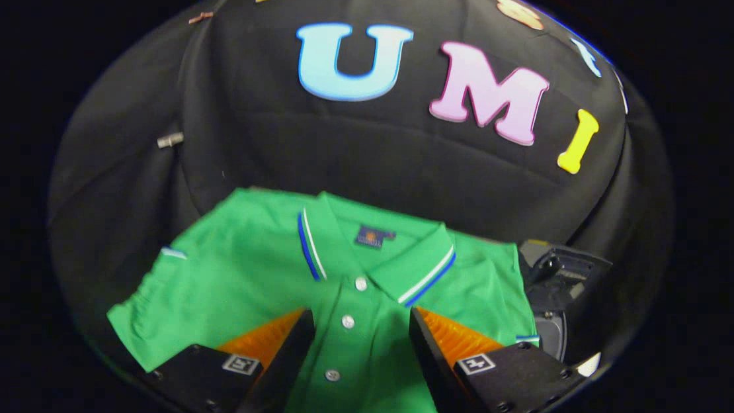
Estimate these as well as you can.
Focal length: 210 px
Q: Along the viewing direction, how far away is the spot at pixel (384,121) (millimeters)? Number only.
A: 587
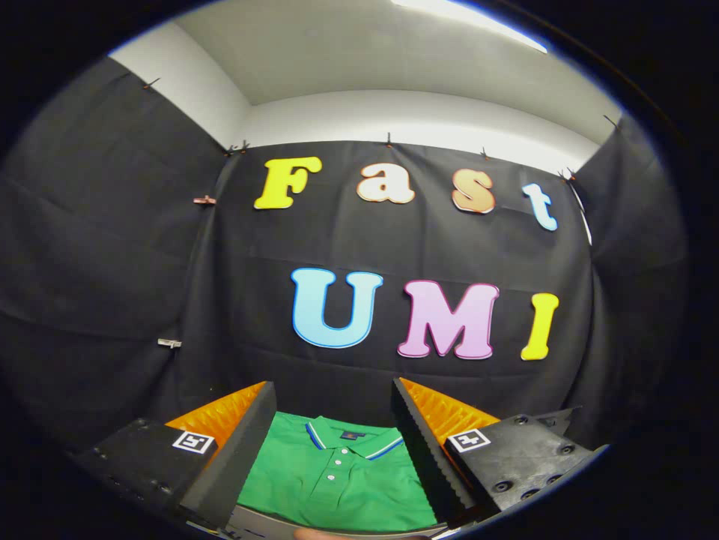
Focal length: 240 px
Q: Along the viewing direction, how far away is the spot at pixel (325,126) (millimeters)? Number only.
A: 1123
